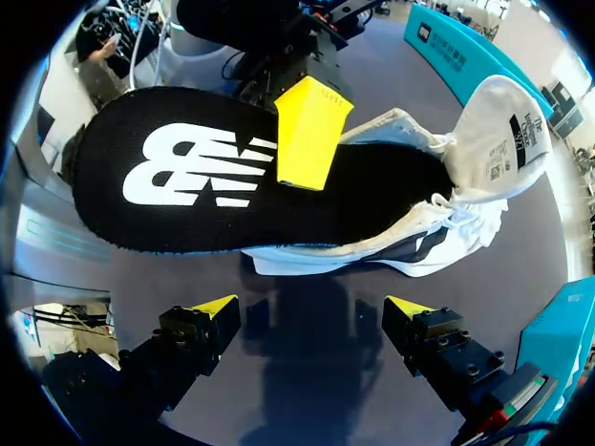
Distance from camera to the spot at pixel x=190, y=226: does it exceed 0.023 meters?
yes

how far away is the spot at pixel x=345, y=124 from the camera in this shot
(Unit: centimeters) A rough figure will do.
24 centimeters

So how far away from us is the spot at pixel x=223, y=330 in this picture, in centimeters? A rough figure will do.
8 centimeters

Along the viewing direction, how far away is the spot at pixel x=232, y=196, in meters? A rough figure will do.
0.06 meters

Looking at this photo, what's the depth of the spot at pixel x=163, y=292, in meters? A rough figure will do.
0.19 meters

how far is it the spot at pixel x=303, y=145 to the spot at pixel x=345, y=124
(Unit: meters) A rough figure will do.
0.21 meters

